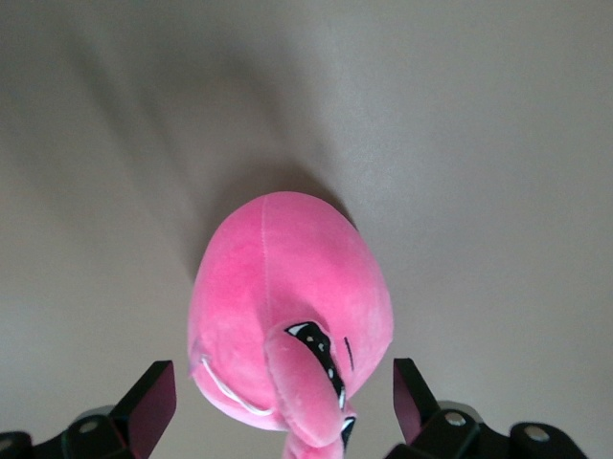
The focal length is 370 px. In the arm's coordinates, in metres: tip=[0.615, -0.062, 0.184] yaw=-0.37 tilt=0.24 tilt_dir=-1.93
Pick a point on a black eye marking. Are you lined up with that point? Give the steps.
Black eye marking: at (307, 332)
Spot straight below the gripper: (288, 295)
Offset right in the picture ≈ 0.011 m
Offset up in the picture ≈ -0.010 m
Picture right, in the arm's axes = (cos(yaw), sin(yaw)) = (cos(-0.37), sin(-0.37)) = (0.932, -0.362)
Picture up, in the arm's axes = (-sin(yaw), cos(yaw)) = (0.362, 0.932)
Move = offset right * picture right + offset up * picture up = 0.011 * (0.932, -0.362) + (-0.010) * (0.362, 0.932) = (0.007, -0.013) m
Target = tip + move = (0.615, -0.062) + (0.007, -0.013) = (0.622, -0.075) m
Length of the move = sqrt(0.007^2 + (-0.013)^2) = 0.015 m
Lined up (within 0.02 m)? 0.015 < 0.02, so yes
